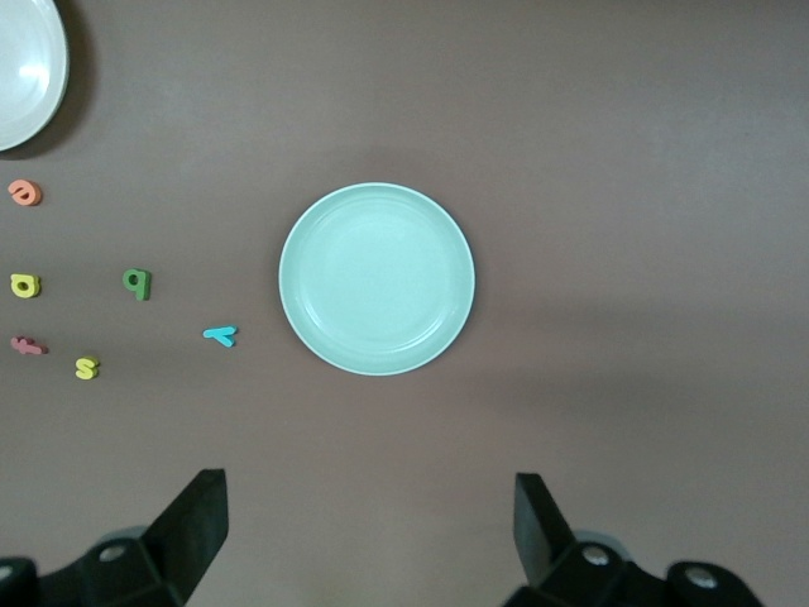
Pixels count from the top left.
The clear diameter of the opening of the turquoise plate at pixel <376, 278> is 18.8 cm.
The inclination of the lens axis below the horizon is 77 deg.
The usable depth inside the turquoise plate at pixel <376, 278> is 2.1 cm.
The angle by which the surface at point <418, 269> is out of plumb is 89 deg.
